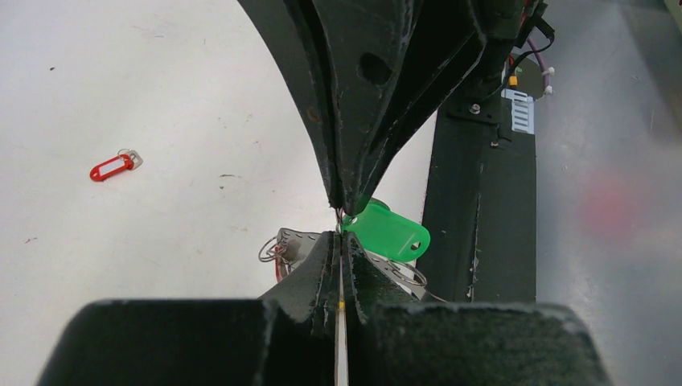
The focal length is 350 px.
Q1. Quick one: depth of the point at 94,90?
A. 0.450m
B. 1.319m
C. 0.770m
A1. A

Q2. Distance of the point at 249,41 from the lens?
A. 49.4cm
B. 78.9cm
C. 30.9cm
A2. A

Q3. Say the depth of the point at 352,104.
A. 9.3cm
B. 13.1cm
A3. A

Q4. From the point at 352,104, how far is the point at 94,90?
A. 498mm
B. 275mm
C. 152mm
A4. A

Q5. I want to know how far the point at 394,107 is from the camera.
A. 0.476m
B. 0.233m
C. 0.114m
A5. C

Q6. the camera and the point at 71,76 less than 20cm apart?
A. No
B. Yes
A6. A

